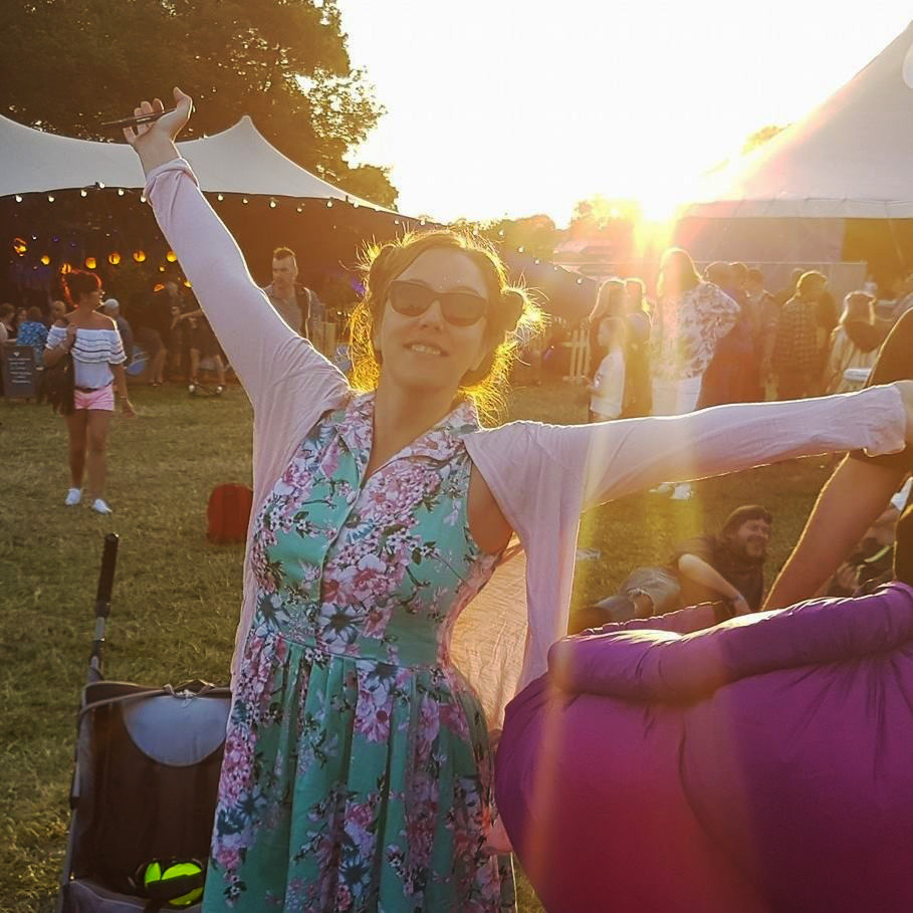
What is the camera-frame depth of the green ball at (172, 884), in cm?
272.9
